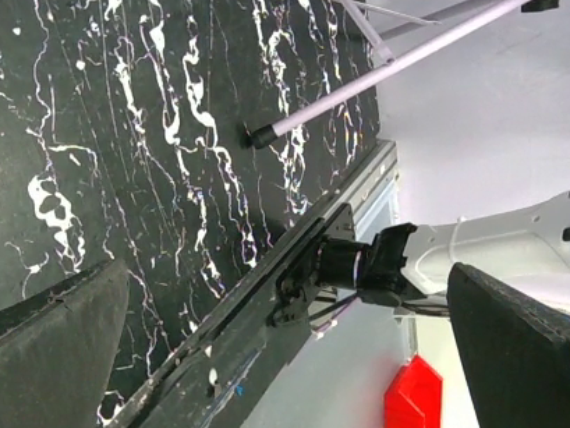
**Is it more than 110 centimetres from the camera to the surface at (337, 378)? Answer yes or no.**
no

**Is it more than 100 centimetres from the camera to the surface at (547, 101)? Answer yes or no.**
no

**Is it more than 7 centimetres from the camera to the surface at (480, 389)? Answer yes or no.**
yes

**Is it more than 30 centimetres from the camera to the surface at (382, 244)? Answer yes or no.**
yes

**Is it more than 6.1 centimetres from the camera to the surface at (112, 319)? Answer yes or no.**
yes

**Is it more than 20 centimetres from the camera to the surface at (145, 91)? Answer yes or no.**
yes

